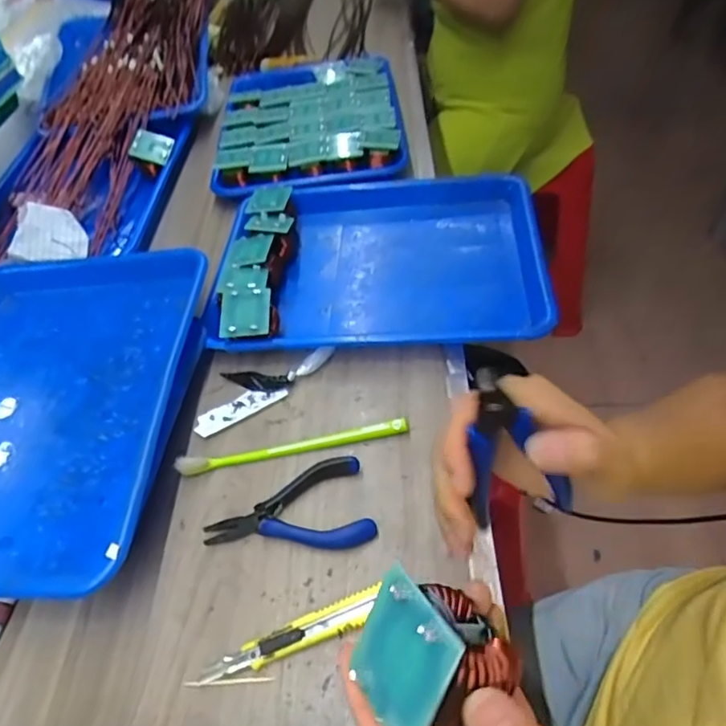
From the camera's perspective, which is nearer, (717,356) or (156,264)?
(156,264)

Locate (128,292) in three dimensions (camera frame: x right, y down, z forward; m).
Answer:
(-0.240, -0.072, 0.561)

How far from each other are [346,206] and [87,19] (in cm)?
83.2

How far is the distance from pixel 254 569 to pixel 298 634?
6.1cm

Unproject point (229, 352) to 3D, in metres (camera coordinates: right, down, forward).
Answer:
(-0.125, -0.009, 0.513)

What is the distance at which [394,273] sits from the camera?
585mm

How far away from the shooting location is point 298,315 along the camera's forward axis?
0.556 metres

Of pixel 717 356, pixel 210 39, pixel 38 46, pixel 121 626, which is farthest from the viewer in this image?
pixel 717 356

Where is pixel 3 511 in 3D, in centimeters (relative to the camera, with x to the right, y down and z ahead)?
(-27.5, 11.4, 42.1)

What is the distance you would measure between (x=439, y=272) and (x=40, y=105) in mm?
709

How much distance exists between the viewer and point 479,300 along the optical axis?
552 mm

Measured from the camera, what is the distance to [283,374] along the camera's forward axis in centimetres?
51.9

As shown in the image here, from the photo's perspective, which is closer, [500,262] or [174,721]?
[174,721]

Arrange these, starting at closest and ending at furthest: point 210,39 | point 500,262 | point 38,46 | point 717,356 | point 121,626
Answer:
point 121,626, point 500,262, point 38,46, point 210,39, point 717,356

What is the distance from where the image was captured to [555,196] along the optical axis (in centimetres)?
124.9

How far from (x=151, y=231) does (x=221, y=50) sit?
1.802 feet

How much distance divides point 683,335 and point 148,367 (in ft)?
5.050

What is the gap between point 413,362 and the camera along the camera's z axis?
0.503 metres

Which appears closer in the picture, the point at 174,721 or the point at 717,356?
the point at 174,721

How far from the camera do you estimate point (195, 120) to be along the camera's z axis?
2.864 ft

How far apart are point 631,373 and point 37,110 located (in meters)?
1.537

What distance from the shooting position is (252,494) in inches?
17.32

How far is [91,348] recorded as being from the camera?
522 mm
